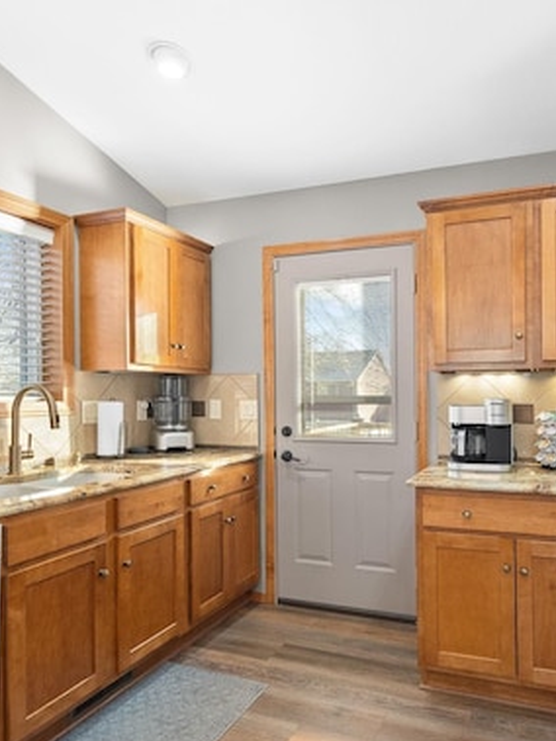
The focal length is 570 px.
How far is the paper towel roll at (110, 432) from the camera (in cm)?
306.4
